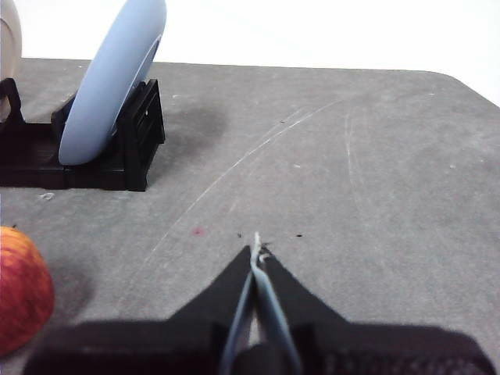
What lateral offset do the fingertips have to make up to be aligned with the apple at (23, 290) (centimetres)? left by 13.1 cm
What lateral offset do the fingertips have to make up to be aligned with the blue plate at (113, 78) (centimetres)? left by 10.8 cm
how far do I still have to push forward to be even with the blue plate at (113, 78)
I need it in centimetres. 16.7 cm
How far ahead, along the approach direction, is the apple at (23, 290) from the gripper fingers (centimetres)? 4.9 cm
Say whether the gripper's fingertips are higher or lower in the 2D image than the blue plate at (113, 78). lower
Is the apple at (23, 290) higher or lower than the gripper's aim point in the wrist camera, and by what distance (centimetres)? down by 5.4 cm
